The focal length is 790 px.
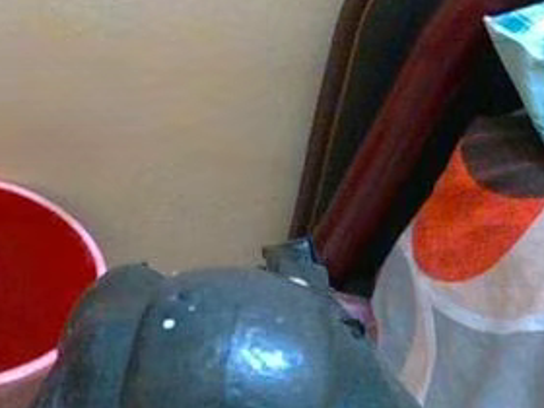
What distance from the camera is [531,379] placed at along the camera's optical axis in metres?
0.484

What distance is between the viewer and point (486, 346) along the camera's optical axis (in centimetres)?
52.3

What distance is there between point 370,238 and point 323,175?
78 mm

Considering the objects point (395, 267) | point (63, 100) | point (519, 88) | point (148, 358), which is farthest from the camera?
point (63, 100)

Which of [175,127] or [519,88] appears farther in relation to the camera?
[175,127]

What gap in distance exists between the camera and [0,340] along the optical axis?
0.833 meters

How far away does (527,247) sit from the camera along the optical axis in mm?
523

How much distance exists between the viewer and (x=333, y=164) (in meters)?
0.733

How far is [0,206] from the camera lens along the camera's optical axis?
0.774m

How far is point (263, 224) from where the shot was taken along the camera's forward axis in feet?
2.829

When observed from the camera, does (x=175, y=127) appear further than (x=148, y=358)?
Yes

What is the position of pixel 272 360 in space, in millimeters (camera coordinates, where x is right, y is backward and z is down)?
(0, -62, 12)

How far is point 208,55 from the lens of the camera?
2.387ft

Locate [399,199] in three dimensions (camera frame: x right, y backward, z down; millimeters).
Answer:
(103, -681, -4)

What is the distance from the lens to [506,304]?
0.520 m

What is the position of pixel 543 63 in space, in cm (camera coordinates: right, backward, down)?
(17.0, -54.5, -8.9)

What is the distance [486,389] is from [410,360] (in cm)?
8.8

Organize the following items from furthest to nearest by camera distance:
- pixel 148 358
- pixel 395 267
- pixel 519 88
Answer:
pixel 395 267, pixel 519 88, pixel 148 358

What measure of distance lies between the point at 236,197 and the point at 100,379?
770 millimetres

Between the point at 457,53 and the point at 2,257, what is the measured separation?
1.582ft

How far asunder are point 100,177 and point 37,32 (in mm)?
169
